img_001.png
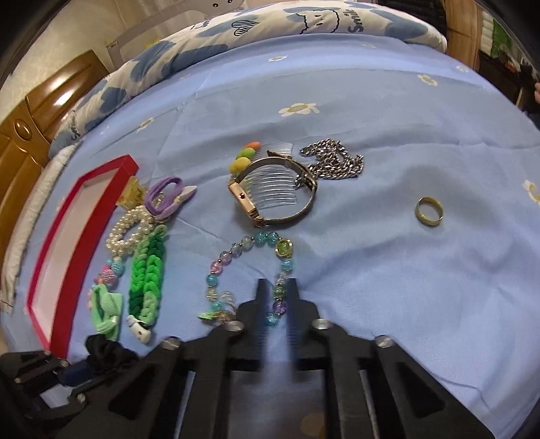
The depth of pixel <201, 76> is 0.429 m.
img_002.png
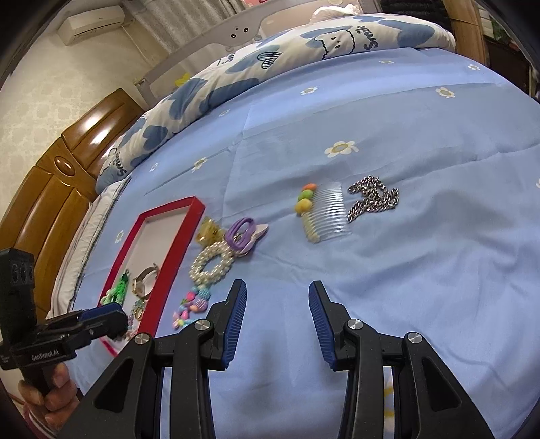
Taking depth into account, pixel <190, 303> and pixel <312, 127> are 0.343 m apart.
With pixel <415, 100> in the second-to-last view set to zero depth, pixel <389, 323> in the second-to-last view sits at -0.108 m.
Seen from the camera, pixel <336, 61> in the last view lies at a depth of 0.524 m.
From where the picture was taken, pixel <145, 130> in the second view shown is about 0.760 m away.
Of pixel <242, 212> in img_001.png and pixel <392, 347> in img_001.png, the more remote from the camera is pixel <242, 212> in img_001.png.
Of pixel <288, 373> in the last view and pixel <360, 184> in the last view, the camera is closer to pixel <288, 373> in the last view.
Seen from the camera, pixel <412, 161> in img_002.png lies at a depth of 0.207 m.
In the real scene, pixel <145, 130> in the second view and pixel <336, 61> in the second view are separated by 0.869 m, point to point.
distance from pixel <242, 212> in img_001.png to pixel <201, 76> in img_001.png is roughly 0.522 m
